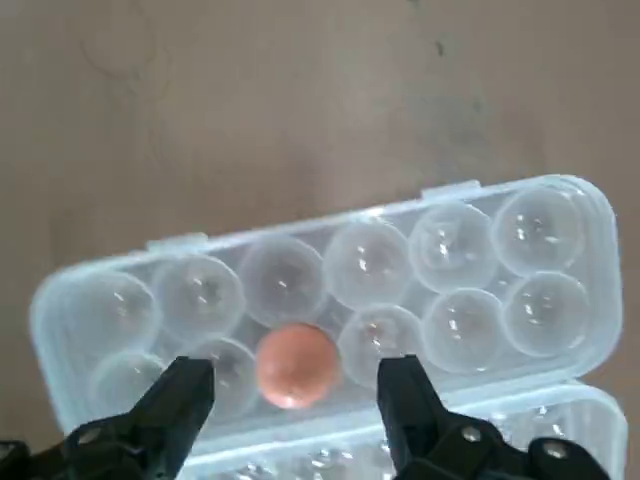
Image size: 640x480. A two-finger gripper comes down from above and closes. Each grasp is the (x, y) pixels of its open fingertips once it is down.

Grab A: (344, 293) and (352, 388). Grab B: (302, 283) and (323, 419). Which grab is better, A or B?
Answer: B

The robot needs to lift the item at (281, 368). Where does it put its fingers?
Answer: [[220, 363], [373, 351]]

